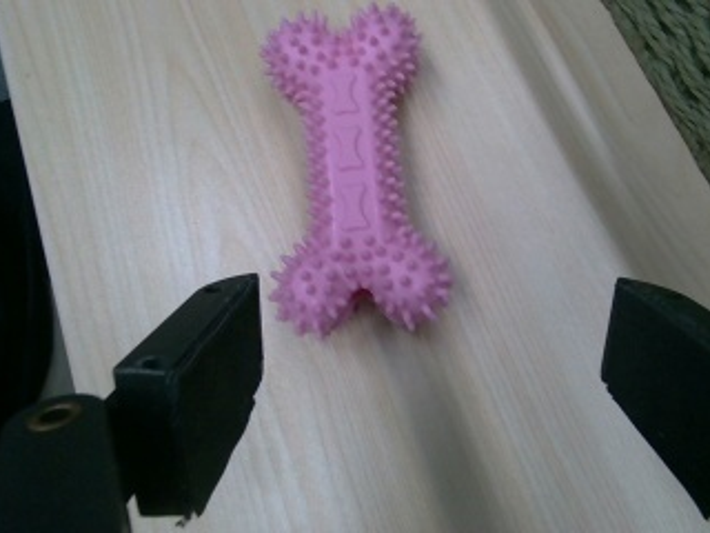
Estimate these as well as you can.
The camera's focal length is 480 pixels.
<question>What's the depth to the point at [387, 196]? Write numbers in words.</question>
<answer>sixteen centimetres</answer>
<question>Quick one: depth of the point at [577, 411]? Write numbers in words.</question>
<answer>sixteen centimetres</answer>
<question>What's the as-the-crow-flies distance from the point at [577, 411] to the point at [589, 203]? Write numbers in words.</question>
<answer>seven centimetres</answer>
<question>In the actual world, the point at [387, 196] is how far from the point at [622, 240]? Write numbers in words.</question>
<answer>nine centimetres</answer>
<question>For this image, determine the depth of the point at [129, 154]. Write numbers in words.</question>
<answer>twenty centimetres</answer>
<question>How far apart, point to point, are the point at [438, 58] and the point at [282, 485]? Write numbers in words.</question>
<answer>seventeen centimetres</answer>
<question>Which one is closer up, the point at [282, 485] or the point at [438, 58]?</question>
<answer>the point at [282, 485]</answer>
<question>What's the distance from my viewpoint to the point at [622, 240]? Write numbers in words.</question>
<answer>seventeen centimetres</answer>
